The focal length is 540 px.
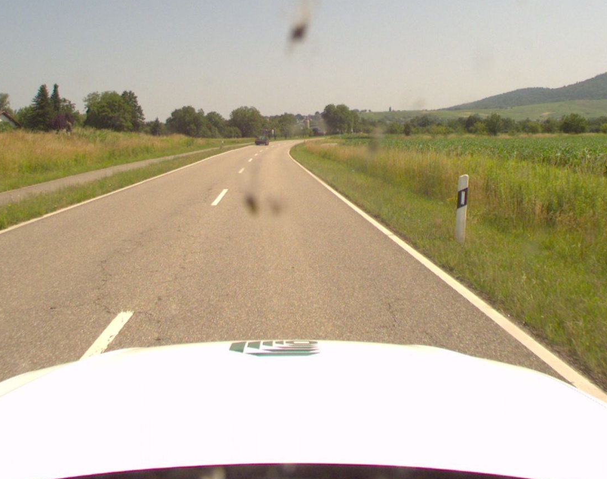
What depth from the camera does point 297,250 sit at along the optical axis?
7535 mm

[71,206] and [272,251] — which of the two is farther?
[71,206]

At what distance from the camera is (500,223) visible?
9.70 metres

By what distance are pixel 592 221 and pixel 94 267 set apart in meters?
7.53

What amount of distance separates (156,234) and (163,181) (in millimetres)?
11167

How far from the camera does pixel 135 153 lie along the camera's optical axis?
40949 mm

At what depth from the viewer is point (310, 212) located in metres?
11.2

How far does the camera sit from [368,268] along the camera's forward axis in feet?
21.5

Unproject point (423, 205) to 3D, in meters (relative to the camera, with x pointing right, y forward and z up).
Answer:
(2.51, 11.72, 0.75)

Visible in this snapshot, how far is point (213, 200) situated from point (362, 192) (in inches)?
150

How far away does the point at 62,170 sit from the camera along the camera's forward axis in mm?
25598

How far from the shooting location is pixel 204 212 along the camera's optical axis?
11222 mm

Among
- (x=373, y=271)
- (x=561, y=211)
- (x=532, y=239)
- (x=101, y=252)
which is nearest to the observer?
(x=373, y=271)

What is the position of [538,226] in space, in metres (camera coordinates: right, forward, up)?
(3.61, 8.77, 0.25)

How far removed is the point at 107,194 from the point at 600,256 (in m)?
11.8

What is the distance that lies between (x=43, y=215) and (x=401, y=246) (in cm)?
715

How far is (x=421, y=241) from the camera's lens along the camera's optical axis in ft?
25.7

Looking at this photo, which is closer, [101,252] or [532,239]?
[101,252]

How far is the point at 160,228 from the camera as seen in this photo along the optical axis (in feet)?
29.8

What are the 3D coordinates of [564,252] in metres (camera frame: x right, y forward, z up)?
(3.46, 7.65, -0.12)

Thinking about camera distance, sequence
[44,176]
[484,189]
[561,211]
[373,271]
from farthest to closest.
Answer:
[44,176]
[484,189]
[561,211]
[373,271]

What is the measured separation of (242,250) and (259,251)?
0.24 metres

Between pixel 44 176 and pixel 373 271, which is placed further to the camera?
pixel 44 176
